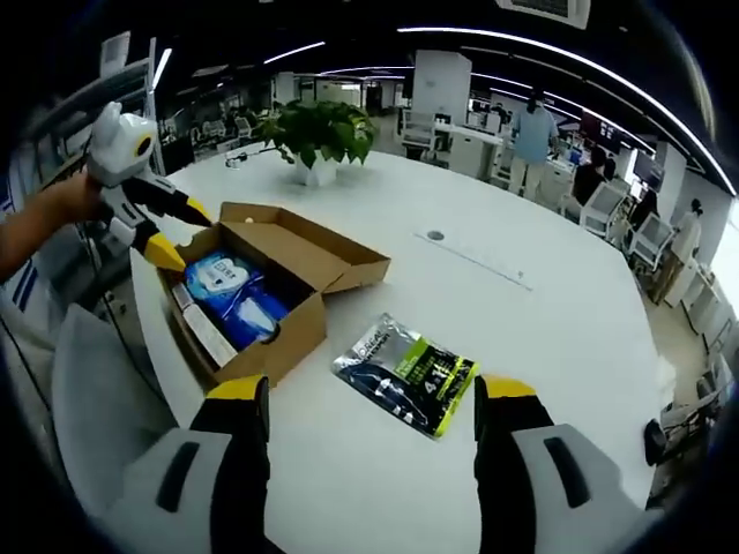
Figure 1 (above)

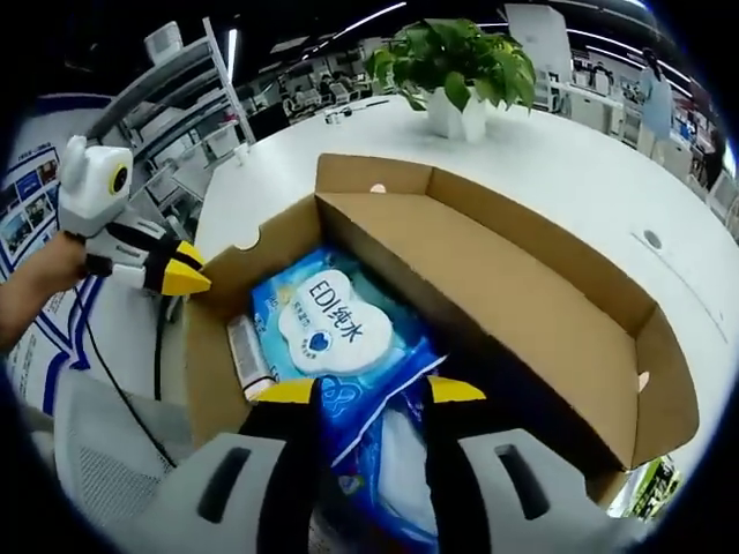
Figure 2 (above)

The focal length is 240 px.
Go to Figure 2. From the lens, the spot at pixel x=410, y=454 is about 3.7 inches away.
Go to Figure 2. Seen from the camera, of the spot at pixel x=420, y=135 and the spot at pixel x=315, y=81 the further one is the spot at pixel x=315, y=81.
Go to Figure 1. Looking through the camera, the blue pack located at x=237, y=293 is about 12.2 inches away.
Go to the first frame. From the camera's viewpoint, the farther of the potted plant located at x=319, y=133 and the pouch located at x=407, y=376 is the potted plant.
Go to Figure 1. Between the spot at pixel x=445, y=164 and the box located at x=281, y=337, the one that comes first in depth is the box located at x=281, y=337.
